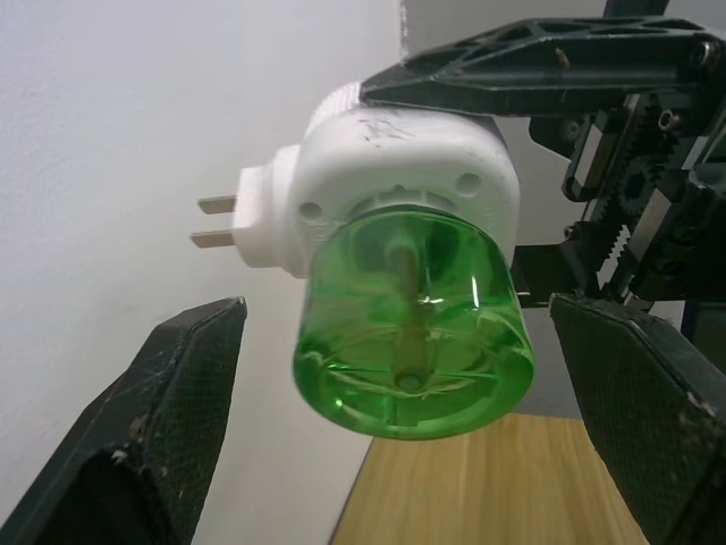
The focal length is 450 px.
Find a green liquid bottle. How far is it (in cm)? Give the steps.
Position in the image: (414, 349)
Opposite edges: (413, 207), (413, 438)
Span in the image = 438 - 207 = 231 px
Real span ~ 4.8 cm
Depth = focal length * real span / span in the image = 450 * 4.8 / 231 = 9.4 cm
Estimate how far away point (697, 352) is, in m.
0.067
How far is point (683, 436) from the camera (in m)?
0.061
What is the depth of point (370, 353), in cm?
8.8
